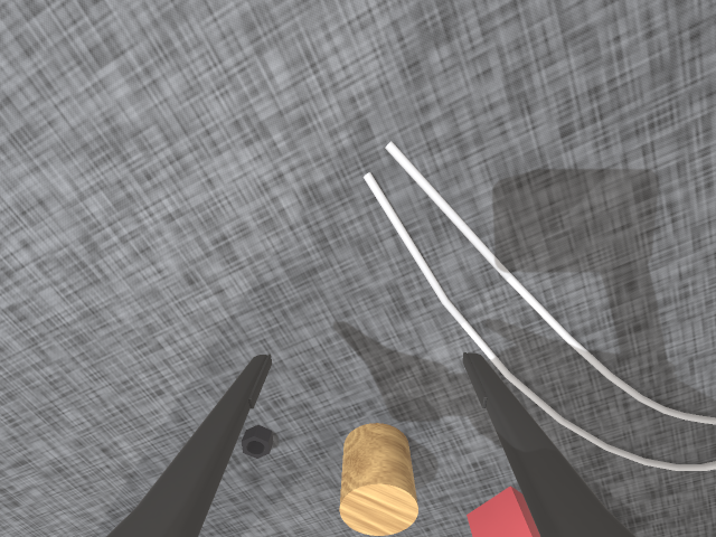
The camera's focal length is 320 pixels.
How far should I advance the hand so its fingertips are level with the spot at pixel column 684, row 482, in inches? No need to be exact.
2 in.
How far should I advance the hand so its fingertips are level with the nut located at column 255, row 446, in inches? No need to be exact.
2 in.
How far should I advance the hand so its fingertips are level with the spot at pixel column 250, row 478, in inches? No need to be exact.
2 in.
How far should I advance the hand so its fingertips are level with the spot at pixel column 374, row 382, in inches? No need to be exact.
2 in.
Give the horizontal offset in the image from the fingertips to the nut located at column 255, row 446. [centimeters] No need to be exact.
Left: 7 cm.
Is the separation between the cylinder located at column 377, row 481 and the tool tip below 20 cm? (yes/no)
Yes.
